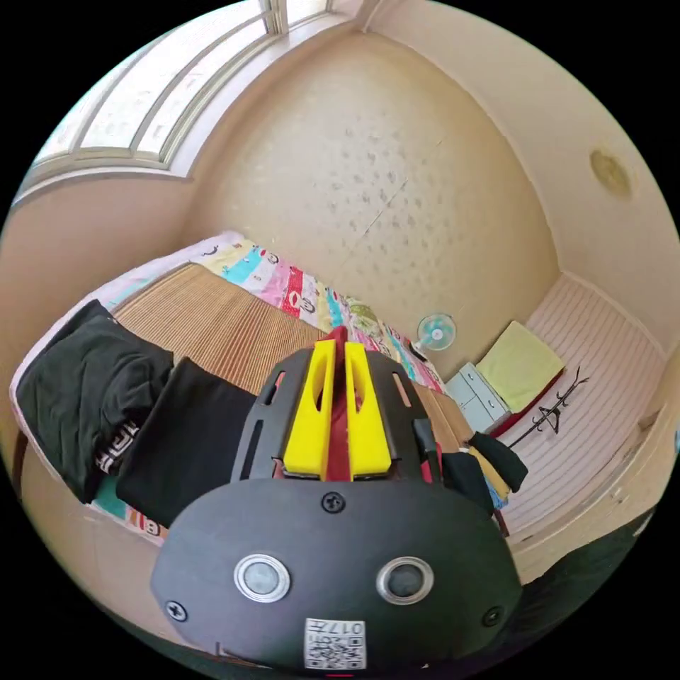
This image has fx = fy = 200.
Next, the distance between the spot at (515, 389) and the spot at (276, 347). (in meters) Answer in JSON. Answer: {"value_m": 2.476}
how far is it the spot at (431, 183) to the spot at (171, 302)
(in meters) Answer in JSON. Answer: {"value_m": 1.741}
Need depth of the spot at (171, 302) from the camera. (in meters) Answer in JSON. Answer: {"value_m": 0.467}
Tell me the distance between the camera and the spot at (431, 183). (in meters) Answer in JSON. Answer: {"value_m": 1.116}
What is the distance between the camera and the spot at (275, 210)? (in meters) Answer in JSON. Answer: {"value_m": 1.181}
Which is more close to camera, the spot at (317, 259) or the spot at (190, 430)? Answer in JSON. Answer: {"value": "spot at (190, 430)"}
